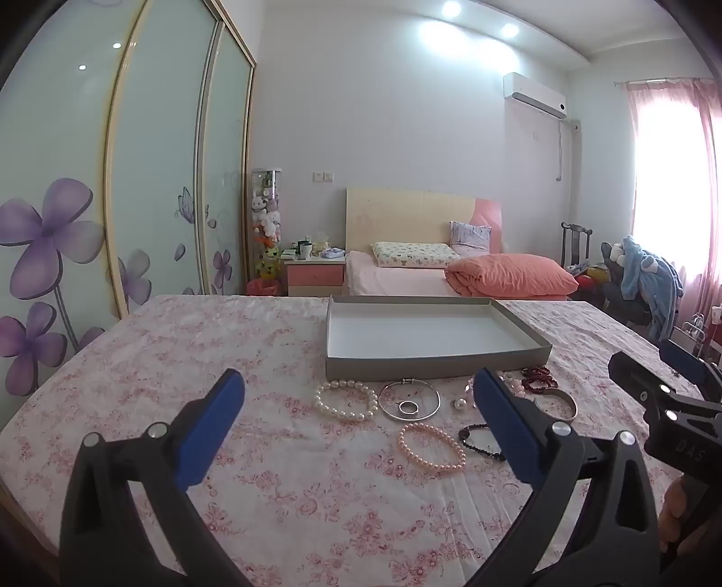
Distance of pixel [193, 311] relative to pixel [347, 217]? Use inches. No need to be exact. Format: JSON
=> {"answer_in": 75}
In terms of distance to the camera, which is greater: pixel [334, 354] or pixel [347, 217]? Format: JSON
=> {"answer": "pixel [347, 217]"}
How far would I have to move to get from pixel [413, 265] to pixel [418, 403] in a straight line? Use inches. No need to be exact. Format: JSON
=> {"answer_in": 69}
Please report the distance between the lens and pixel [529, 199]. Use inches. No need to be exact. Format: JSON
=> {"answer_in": 95}
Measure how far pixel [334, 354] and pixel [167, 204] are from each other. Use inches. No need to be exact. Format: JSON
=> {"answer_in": 48}
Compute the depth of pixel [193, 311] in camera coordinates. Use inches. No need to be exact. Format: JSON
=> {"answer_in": 19}
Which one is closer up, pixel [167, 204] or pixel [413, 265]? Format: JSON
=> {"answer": "pixel [167, 204]"}
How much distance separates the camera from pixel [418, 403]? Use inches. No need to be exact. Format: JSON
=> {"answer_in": 11}
